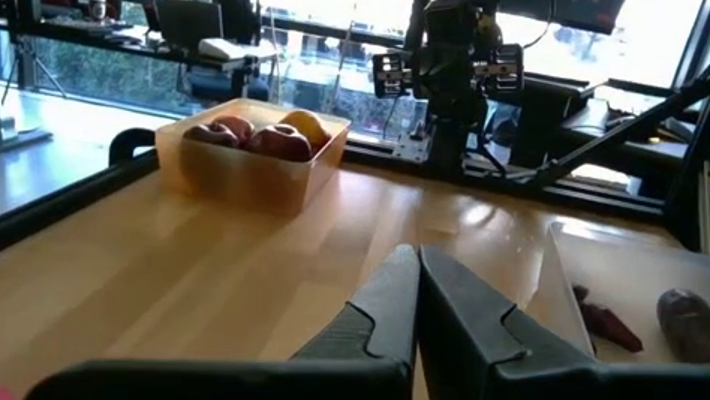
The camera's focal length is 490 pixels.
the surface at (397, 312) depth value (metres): 0.072
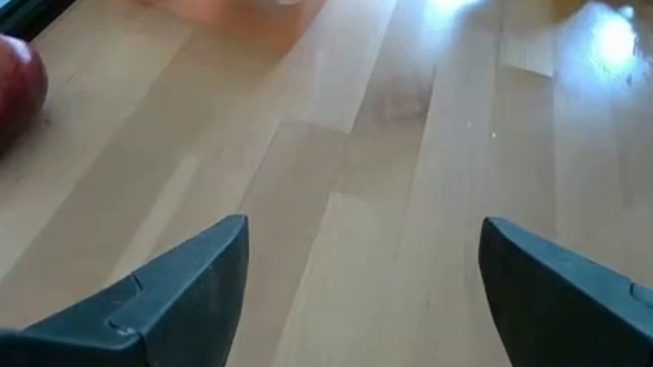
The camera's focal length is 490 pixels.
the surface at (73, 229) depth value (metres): 0.267
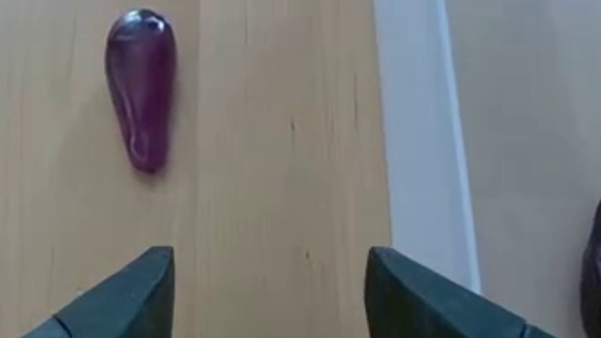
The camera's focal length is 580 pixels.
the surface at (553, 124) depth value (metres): 0.233
